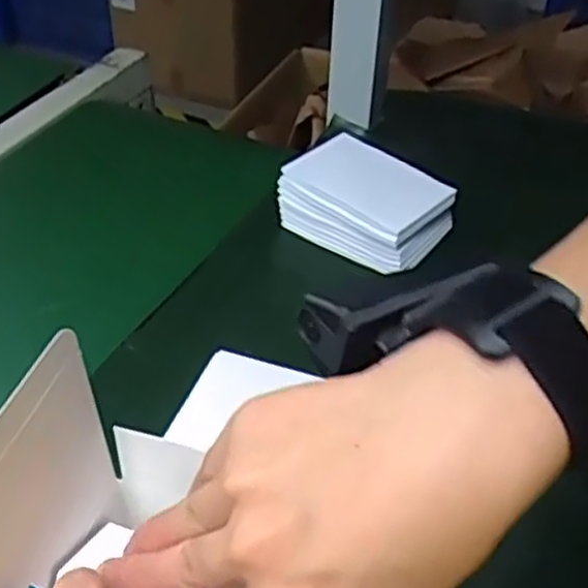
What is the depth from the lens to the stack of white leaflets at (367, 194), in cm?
58.9
